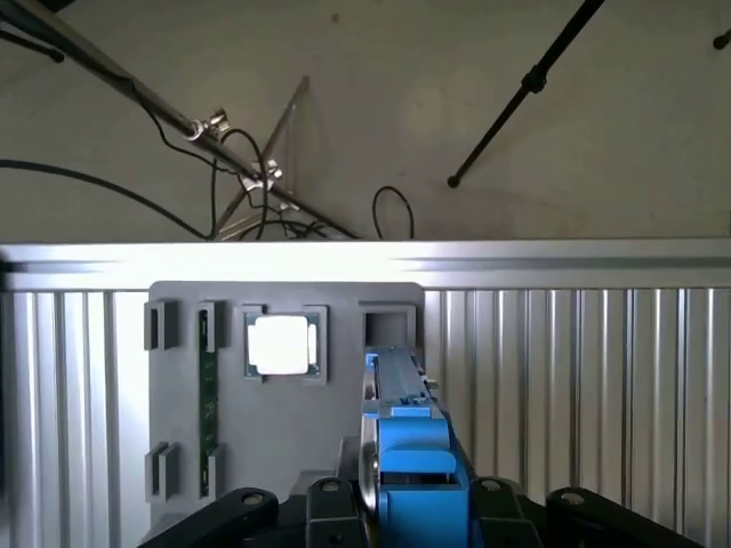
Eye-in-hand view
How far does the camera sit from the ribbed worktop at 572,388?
Its depth is about 34.1cm.
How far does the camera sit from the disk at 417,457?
Its depth is about 9.9cm.
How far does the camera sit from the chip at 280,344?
Its depth is about 32.4cm.
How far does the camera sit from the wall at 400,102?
Its depth is about 115.5cm.
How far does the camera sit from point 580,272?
Its depth is about 33.9cm.
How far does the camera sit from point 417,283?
Its depth is about 33.5cm.
